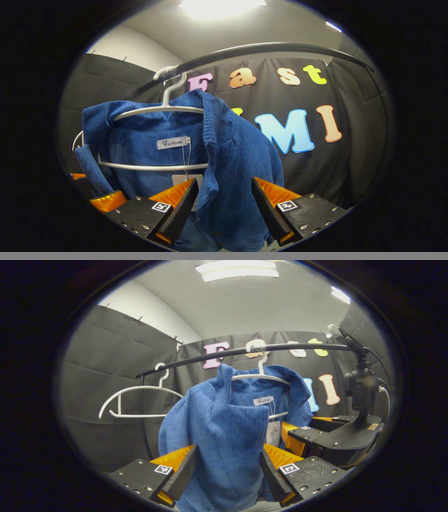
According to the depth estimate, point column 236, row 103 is 80 cm from the camera.
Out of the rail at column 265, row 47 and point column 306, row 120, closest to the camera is the rail at column 265, row 47.
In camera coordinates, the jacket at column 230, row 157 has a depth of 15 cm.
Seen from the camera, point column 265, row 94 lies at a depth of 75 cm.
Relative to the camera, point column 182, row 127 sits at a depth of 17 cm.
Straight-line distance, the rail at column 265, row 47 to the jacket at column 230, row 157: 18 cm.
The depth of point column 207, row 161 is 17 cm.
